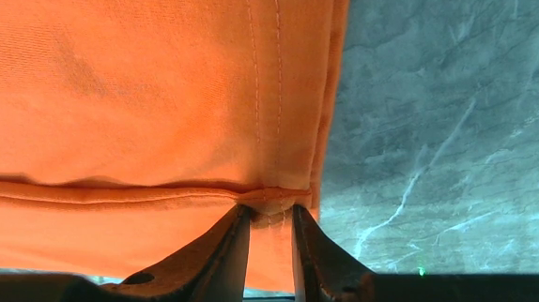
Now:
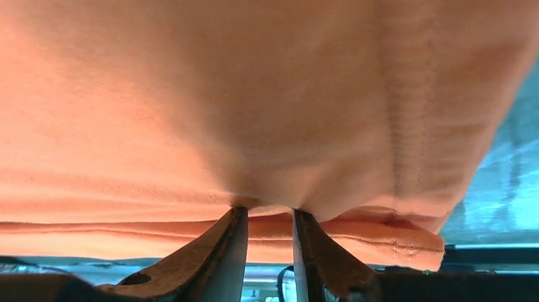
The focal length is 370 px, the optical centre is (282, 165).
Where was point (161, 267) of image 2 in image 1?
on the gripper
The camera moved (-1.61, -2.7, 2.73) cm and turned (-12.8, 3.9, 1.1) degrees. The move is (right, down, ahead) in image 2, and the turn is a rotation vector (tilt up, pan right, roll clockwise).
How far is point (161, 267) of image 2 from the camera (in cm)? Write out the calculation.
Same point in image 1: it moves with the camera, so can't triangulate
Depth ≈ 8.4 cm
